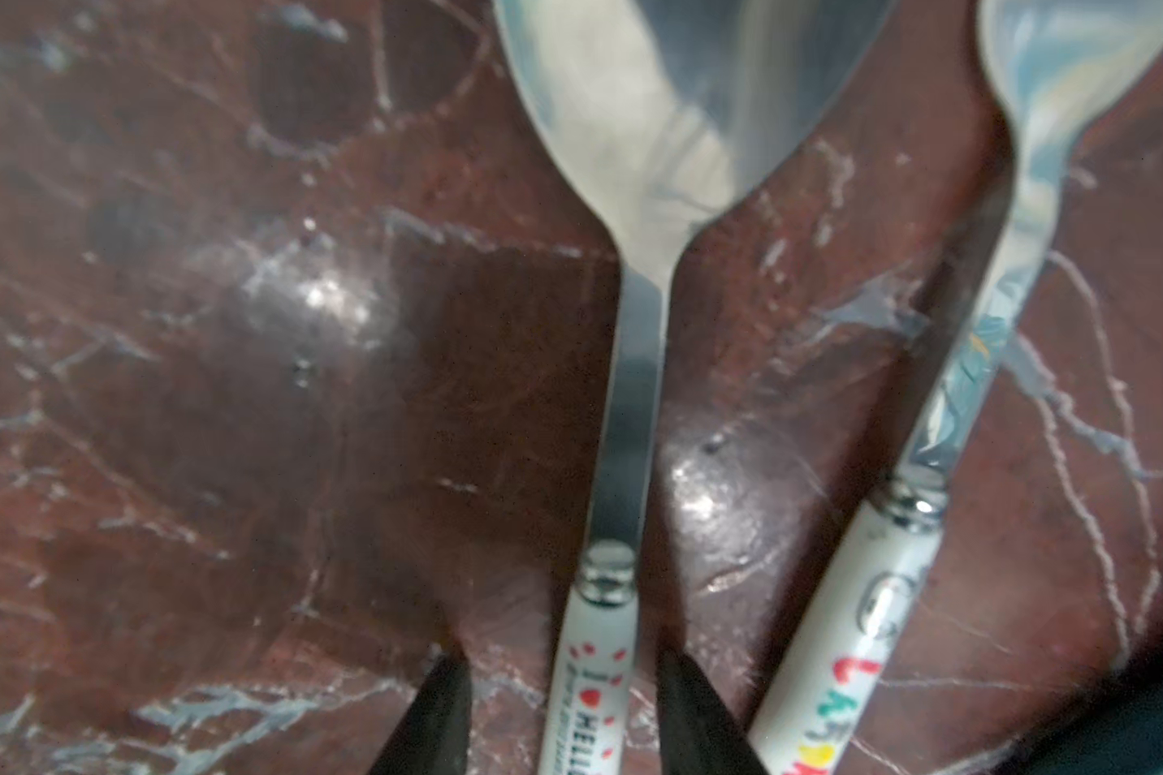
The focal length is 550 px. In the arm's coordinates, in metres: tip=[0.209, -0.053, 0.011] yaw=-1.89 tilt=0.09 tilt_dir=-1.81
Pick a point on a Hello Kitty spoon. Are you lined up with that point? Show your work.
Hello Kitty spoon: pixel (629, 357)
Going straight down, the gripper lands at: (563, 677)
Gap right in the picture: about 0.008 m
Gap up in the picture: about 0.061 m
Picture right, in the arm's axes = (cos(yaw), sin(yaw)) = (cos(-1.89), sin(-1.89)) = (-0.314, -0.949)
Picture up, in the arm's axes = (-sin(yaw), cos(yaw)) = (0.949, -0.314)
Move = gap right * picture right + gap up * picture up = 0.008 * (-0.314, -0.949) + 0.061 * (0.949, -0.314) = (0.055, -0.027) m
Goal = tip + move = (0.209, -0.053) + (0.055, -0.027) = (0.264, -0.080) m
Distance to move = sqrt(0.055^2 + (-0.027)^2) = 0.061 m
Lined up (within 0.02 m)? 0.061 >= 0.02, so no
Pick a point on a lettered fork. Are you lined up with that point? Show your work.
Lettered fork: pixel (965, 389)
Going straight down, the gripper lands at: (563, 677)
Gap right in the picture: about 0.049 m
Gap up in the picture: about 0.056 m
Picture right, in the arm's axes = (cos(yaw), sin(yaw)) = (cos(-1.89), sin(-1.89)) = (-0.314, -0.949)
Picture up, in the arm's axes = (-sin(yaw), cos(yaw)) = (0.949, -0.314)
Move = gap right * picture right + gap up * picture up = 0.049 * (-0.314, -0.949) + 0.056 * (0.949, -0.314) = (0.038, -0.064) m
Goal = tip + move = (0.209, -0.053) + (0.038, -0.064) = (0.247, -0.117) m
Distance to move = sqrt(0.038^2 + (-0.064)^2) = 0.074 m
Lined up (within 0.02 m)? 0.074 >= 0.02, so no
